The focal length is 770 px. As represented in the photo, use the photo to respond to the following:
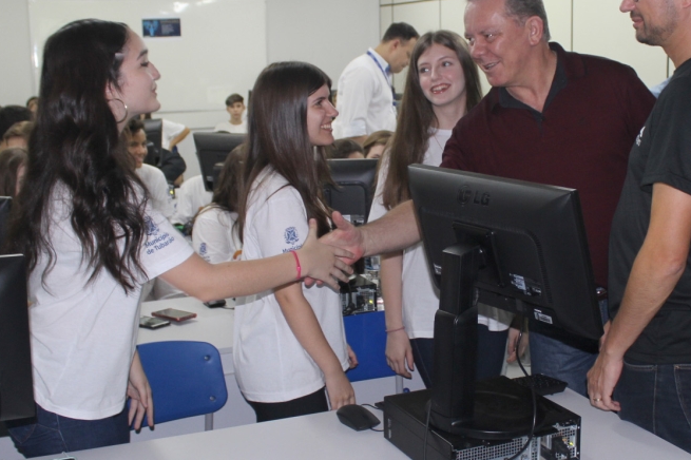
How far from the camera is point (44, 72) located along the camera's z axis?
1633mm

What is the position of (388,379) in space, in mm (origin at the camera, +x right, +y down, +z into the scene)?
(162, 559, 2891)

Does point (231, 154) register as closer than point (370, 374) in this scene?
No

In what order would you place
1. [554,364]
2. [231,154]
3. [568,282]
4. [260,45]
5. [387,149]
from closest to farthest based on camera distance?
1. [568,282]
2. [554,364]
3. [387,149]
4. [231,154]
5. [260,45]

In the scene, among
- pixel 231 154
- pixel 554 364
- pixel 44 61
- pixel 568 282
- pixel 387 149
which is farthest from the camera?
pixel 231 154

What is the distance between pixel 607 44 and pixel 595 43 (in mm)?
149

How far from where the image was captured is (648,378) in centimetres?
163

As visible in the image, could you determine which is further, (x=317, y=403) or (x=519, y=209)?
(x=317, y=403)

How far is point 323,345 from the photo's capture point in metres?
2.01

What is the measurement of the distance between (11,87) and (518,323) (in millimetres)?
7663

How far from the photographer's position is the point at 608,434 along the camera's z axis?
59.7 inches

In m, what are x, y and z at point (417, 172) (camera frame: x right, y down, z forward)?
(0.14, -0.11, 1.50)

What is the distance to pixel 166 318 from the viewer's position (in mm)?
2797

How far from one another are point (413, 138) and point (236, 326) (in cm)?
80

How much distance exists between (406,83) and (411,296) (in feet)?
2.28

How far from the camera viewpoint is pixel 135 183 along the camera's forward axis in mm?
1630

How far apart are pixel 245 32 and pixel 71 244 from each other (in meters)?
7.97

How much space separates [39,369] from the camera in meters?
1.65

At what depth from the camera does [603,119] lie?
6.38ft

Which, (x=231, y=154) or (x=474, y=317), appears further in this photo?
(x=231, y=154)

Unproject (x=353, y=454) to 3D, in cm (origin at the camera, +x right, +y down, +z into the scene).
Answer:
(2, 43, 147)

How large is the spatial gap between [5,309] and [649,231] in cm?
118

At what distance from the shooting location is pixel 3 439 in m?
2.32
